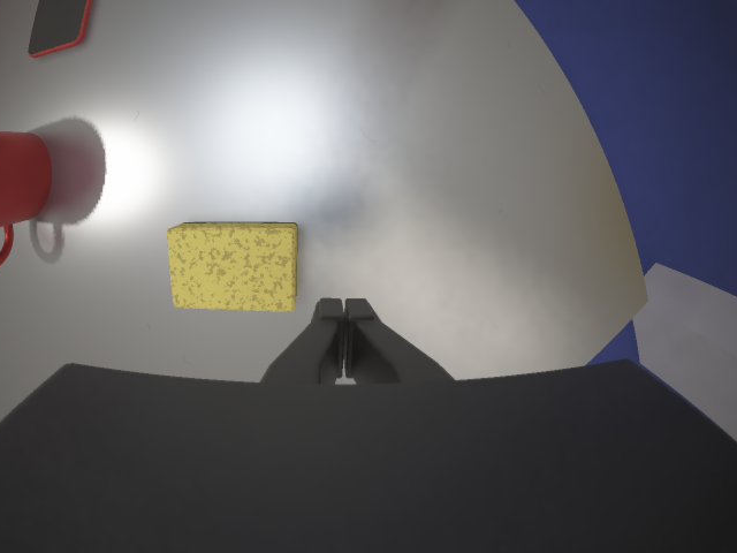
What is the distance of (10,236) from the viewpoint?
7.38 inches

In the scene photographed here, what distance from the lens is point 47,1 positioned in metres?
0.142

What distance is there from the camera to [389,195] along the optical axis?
25.5 centimetres

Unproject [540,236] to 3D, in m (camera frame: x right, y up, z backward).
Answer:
(0.154, 0.035, -0.283)

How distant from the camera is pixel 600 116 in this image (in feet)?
3.238

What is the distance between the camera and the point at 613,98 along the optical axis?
3.191 ft

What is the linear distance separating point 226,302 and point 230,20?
0.216m

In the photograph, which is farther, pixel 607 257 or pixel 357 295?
pixel 607 257

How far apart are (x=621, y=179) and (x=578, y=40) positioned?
0.533 m

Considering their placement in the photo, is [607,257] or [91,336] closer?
[91,336]

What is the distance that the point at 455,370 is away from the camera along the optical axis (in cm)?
30.9

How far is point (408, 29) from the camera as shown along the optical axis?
21.9 centimetres

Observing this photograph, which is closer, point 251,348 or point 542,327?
point 251,348

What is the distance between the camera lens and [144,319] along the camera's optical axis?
0.834 ft

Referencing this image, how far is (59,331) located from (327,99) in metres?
0.333

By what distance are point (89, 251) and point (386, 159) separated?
0.857 ft

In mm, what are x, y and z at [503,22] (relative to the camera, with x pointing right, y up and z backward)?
(122, 211, -225)
